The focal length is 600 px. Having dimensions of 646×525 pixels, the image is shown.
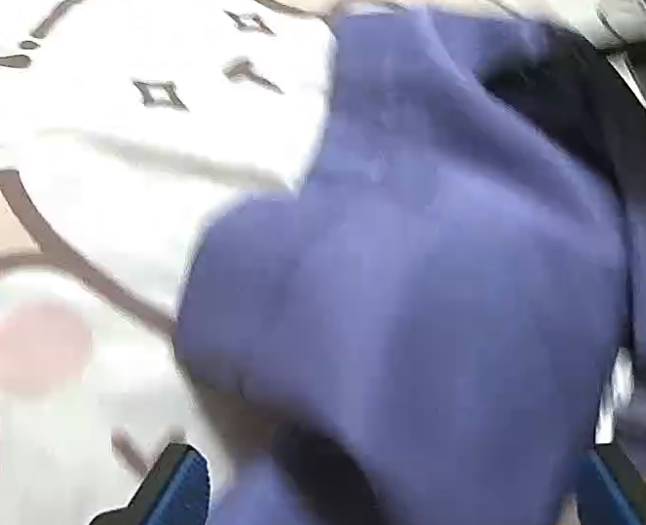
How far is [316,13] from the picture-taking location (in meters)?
0.408

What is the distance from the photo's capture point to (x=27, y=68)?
31.0 cm

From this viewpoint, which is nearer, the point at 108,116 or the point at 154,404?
the point at 154,404

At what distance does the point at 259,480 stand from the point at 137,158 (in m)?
0.172

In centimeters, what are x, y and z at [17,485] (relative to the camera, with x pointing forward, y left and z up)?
(19.0, 11.5, -8.0)

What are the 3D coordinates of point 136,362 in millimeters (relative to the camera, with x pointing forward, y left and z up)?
(234, 76, -40)

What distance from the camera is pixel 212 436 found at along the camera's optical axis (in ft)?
0.745

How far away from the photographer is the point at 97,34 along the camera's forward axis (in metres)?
0.341

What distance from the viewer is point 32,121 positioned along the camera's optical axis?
288mm

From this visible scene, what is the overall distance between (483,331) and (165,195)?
16.4cm

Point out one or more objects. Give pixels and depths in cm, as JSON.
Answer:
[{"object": "bear-print bed", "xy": [161, 18], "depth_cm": 36.4}, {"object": "purple garment", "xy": [422, 292], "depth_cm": 21.6}]

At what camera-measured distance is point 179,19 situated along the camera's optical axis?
36.6 centimetres

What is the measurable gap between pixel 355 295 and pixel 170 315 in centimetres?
8.6

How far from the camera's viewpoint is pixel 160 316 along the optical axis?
248 millimetres

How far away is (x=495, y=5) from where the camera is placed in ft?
1.623

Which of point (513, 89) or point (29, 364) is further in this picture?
point (513, 89)

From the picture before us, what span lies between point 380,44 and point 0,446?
302 mm

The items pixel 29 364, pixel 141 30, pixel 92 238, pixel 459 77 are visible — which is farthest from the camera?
pixel 141 30
